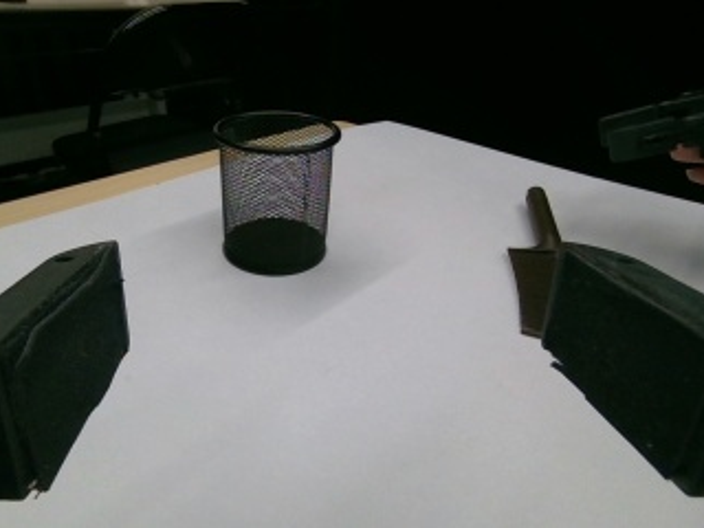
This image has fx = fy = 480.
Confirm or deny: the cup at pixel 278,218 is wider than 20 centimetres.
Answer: no
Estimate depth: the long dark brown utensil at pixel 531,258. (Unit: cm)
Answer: I'd estimate 38.3 centimetres.
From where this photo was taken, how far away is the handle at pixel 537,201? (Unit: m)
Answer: That's 0.441 metres.
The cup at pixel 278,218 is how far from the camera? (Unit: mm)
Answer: 335 millimetres, roughly.
